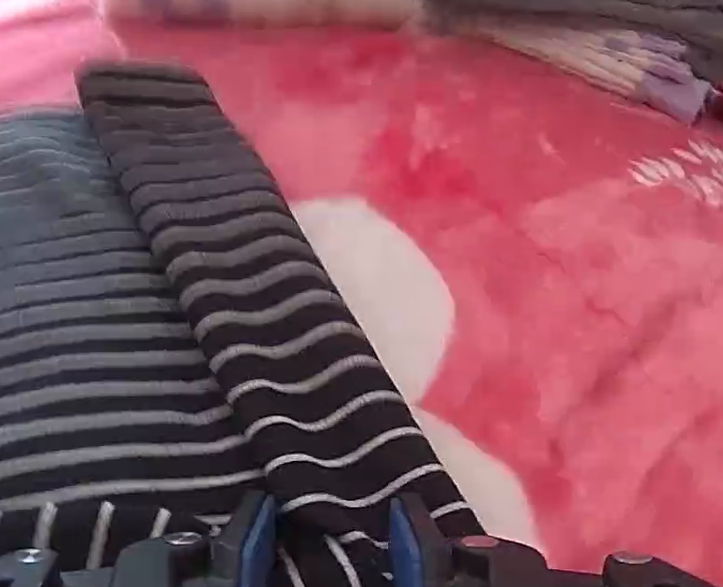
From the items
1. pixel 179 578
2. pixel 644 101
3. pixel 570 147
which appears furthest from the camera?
pixel 644 101

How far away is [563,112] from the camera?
0.385 metres

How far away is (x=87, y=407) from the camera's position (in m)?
0.163

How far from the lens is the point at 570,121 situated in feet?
1.240

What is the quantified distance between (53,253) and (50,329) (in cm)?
3.3

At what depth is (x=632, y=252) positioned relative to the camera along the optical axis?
282mm

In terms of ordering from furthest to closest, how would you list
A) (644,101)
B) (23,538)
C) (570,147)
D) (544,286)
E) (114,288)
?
(644,101)
(570,147)
(544,286)
(114,288)
(23,538)

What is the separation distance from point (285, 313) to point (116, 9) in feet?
0.918

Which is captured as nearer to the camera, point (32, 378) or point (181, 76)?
point (32, 378)

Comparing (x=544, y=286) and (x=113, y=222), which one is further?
(x=544, y=286)

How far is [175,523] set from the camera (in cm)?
14.5

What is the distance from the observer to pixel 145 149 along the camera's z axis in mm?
236

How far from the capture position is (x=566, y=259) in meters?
0.267

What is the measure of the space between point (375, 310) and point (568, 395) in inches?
2.65

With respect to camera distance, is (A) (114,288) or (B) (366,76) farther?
(B) (366,76)

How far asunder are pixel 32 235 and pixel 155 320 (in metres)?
0.057

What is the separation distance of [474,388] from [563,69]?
1.074 feet

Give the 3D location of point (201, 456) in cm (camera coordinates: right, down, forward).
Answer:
(-3.8, 3.9, 16.0)

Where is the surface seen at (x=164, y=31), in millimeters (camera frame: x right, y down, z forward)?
(-112, -154, 374)

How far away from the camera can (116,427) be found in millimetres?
161

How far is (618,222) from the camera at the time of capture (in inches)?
11.80

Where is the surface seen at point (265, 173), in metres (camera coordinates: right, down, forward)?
(-0.033, -0.042, 0.241)

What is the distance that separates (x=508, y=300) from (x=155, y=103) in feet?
0.501
